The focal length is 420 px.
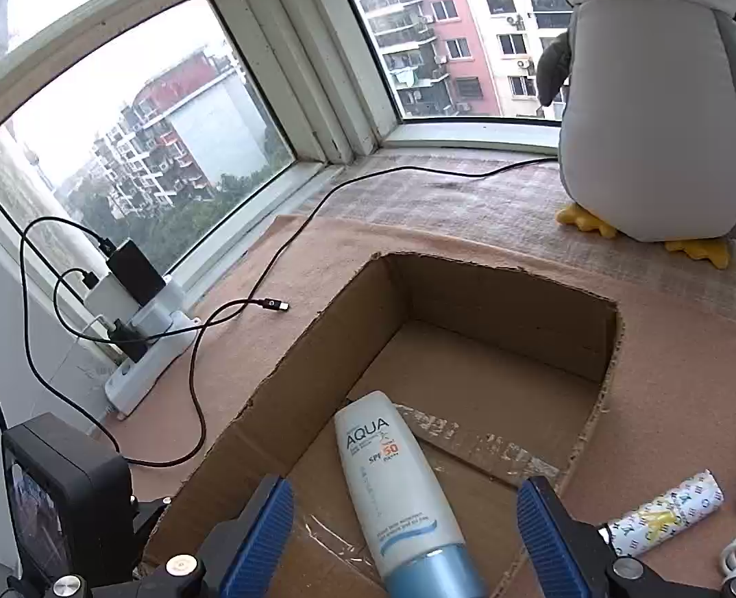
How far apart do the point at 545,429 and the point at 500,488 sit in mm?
42

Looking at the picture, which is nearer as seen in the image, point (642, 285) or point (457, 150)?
point (642, 285)

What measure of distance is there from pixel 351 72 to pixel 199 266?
31.9 cm

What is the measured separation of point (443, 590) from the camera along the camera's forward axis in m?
0.148

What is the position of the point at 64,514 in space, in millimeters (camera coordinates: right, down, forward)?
(-102, 63, 99)

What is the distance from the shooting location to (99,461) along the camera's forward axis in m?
0.118

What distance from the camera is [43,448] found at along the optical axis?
0.119m

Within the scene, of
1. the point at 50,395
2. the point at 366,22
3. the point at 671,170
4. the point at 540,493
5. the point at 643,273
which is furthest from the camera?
the point at 366,22

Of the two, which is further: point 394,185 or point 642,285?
point 394,185

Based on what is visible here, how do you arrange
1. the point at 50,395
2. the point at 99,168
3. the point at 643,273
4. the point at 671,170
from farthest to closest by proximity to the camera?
1. the point at 99,168
2. the point at 50,395
3. the point at 643,273
4. the point at 671,170

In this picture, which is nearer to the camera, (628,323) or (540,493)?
(540,493)

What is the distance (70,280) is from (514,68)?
54.6 centimetres

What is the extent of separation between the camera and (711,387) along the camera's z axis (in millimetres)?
188

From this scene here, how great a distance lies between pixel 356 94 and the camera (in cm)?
53.8

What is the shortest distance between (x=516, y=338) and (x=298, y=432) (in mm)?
151

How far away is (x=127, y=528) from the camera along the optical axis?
0.384 feet

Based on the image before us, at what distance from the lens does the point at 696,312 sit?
0.227m

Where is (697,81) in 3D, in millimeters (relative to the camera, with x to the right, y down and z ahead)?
(206, -157, 188)

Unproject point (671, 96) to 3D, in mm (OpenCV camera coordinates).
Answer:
(193, -147, 205)

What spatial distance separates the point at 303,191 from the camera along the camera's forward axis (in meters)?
0.577

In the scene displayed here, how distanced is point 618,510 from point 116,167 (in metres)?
0.583

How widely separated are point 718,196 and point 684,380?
0.143 meters

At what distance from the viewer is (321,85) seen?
529 mm
